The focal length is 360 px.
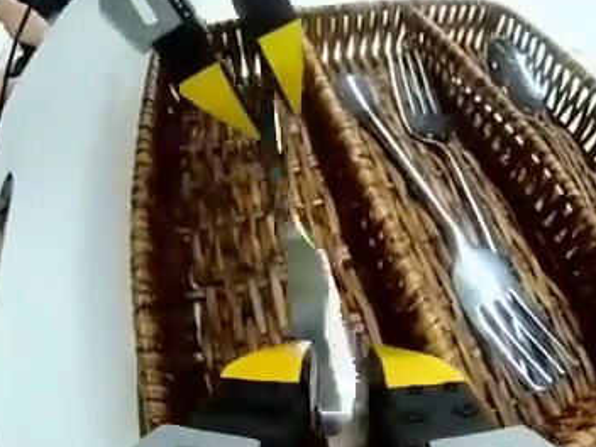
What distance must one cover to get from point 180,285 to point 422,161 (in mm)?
134

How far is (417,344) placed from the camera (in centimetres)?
10.3

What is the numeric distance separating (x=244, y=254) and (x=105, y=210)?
0.309ft

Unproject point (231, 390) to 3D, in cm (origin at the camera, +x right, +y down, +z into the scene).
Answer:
(-1.8, 4.3, 8.5)

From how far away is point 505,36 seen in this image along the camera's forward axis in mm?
205

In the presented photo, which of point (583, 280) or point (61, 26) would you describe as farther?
point (61, 26)

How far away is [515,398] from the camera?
112mm

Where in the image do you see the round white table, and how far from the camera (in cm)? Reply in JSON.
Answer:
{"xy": [68, 375], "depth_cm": 13.8}

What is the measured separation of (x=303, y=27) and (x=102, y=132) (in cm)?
15.8

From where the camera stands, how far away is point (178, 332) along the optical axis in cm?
12.6

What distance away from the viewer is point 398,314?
11.5 centimetres

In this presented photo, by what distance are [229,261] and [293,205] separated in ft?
0.133

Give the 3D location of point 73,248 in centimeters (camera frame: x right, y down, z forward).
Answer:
(-12.9, 1.7, 17.6)

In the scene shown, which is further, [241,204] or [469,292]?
[241,204]

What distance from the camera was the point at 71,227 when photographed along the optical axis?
7.20 inches

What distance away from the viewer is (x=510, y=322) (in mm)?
128

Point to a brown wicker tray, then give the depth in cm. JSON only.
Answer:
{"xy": [171, 239], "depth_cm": 14.9}

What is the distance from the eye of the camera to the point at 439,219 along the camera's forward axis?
16.0cm

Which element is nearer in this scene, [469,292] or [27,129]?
[469,292]
